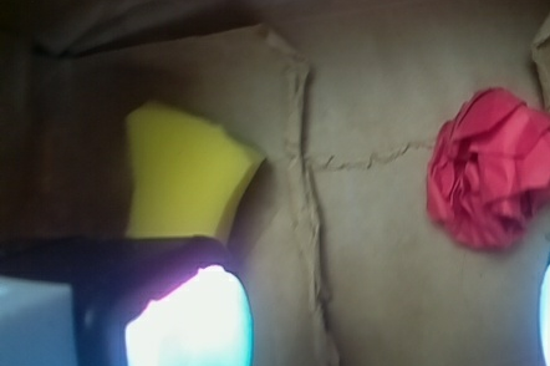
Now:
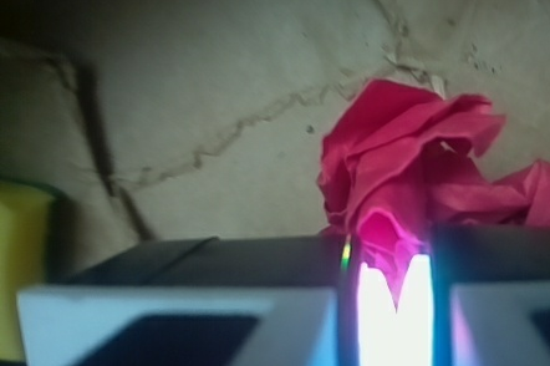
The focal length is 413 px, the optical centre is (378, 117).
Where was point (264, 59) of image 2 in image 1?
[439, 101]
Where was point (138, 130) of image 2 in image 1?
[333, 126]
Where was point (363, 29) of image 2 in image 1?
hidden
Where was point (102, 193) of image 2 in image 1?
[299, 166]
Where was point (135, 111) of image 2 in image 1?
[334, 111]
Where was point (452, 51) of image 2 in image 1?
out of view
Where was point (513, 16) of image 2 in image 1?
out of view
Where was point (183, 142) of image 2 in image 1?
[363, 145]
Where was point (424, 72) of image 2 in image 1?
out of view
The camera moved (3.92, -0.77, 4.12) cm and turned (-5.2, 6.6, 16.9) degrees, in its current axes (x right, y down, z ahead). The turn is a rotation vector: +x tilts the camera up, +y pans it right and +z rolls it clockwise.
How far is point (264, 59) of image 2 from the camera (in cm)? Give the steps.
Match in image 1: (439, 101)
Lens distortion: small
With the camera's turn undone = (439, 101) rotated by (5.2, -6.6, -16.9) degrees = (379, 54)
Shift in x = 379 - 264 = 115 px
Pixels from centre = 379 - 378 = 1 px
Depth = (focal length * move right - pixels from centre * move ahead) / shift = (413 * 3.92 - 1 * 4.12) / 115 = (1618.96 - 4.12) / 115 = 1614.84 / 115 = 14.0 cm
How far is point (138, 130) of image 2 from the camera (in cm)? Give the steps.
Match in image 1: (333, 126)
Lens distortion: too large to triangulate
Depth by eye: about 13.2 cm
